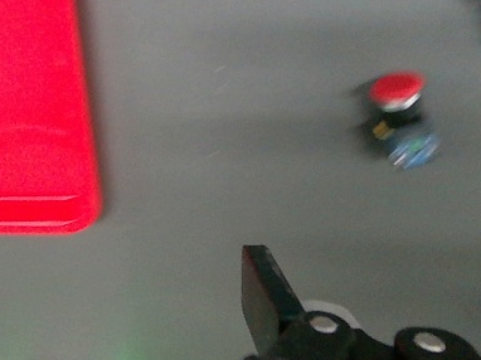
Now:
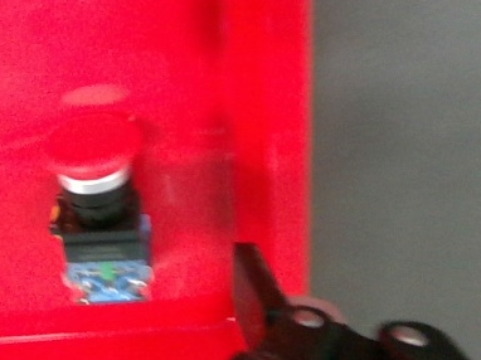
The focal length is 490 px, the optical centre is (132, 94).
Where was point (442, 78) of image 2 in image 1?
[154, 81]
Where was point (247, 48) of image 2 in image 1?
[64, 62]
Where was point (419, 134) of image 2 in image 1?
[149, 106]
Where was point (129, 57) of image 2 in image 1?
[22, 63]
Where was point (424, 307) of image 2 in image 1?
[168, 196]
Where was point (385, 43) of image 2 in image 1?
[127, 64]
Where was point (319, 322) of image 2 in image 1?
on the gripper
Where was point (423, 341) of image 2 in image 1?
on the gripper
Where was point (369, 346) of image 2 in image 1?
on the gripper
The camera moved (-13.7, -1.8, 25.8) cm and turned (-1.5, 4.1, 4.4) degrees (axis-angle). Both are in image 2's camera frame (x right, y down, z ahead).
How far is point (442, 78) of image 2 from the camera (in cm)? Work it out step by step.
Same point in image 1: (154, 81)
Lens distortion: small
Corrected for the turn = (154, 81) rotated by (1.5, -4.1, -4.4) degrees = (117, 68)
Shift in x = 117 - 442 = -325 px
Pixels from centre = 117 - 132 = -15 px
Depth = (focal length * move right - pixels from centre * move ahead) / shift = (490 * (-13.7) - (-15) * 25.8) / (-325) = (-6713 - (-387)) / (-325) = -6326 / (-325) = 19.5 cm
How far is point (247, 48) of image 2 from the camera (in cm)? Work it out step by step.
Same point in image 1: (64, 62)
Lens distortion: small
Corrected for the turn = (64, 62) rotated by (1.5, -4.1, -4.4) degrees = (25, 55)
Shift in x = 25 - 247 = -222 px
Pixels from centre = 25 - 132 = -107 px
Depth = (focal length * move right - pixels from centre * move ahead) / shift = (490 * (-13.7) - (-107) * 25.8) / (-222) = (-6713 - (-2760.6)) / (-222) = -3952.4 / (-222) = 17.8 cm
